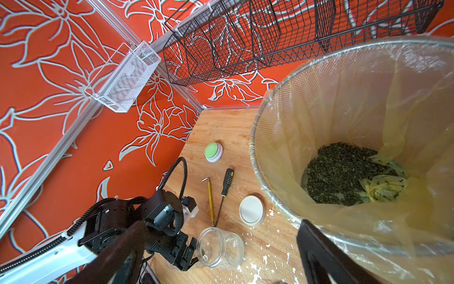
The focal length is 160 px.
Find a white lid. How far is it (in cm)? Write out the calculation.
Position in the image: (251, 205)
Edges: (239, 210), (264, 210)
Size in pixels = 264 - 239 = 25 px
Actual size ≈ 7.9 cm
Depth = focal length * actual size / size in pixels = 160 * 7.9 / 25 = 50.6 cm
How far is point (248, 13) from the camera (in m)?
0.417
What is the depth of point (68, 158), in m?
0.586
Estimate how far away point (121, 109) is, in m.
0.581
